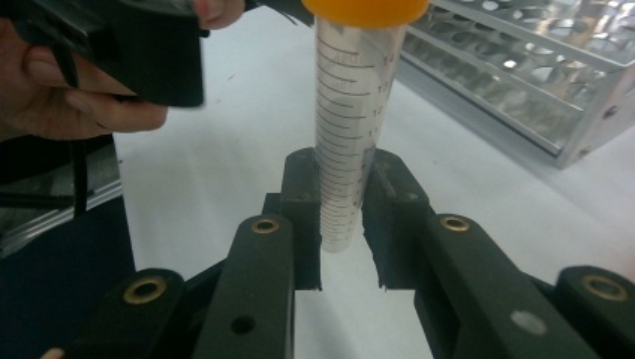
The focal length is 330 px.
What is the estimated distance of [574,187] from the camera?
197 millimetres

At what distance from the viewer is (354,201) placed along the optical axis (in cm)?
9.5

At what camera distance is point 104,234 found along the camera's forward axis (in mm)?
292

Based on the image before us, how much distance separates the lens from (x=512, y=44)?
211mm

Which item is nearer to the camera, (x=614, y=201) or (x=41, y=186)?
(x=614, y=201)

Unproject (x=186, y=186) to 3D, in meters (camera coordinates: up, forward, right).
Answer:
(-0.006, 0.254, -0.102)

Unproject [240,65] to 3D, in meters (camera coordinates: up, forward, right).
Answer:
(0.127, 0.360, -0.085)

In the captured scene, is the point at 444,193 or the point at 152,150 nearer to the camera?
the point at 444,193

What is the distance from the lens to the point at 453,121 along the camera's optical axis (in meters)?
0.251

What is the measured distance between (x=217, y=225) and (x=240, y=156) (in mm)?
66

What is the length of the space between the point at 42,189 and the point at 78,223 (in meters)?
1.255

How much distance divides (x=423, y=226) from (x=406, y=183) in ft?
0.036

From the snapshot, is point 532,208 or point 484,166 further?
point 484,166

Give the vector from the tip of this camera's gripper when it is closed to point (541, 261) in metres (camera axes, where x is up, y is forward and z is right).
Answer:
(-0.037, 0.060, 0.111)

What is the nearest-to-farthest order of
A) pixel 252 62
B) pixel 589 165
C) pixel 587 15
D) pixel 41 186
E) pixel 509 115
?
pixel 587 15 < pixel 589 165 < pixel 509 115 < pixel 252 62 < pixel 41 186

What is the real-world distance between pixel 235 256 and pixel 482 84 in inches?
9.44

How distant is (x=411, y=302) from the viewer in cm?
17.0

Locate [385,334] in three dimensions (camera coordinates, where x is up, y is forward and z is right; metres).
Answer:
(-0.078, 0.163, 0.034)

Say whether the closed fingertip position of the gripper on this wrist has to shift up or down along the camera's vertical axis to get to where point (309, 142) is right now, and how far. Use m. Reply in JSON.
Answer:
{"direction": "up", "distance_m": 0.036}

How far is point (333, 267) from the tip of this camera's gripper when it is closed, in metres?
0.090

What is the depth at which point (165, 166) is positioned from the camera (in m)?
0.272

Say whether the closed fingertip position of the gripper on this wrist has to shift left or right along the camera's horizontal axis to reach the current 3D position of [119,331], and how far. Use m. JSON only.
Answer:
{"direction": "left", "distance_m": 0.039}

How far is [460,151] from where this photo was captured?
231 mm

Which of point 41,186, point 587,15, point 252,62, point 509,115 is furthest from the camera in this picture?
point 41,186

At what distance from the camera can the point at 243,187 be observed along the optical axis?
0.243 metres

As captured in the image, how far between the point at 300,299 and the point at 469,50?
206mm

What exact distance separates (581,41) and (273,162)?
0.202 metres
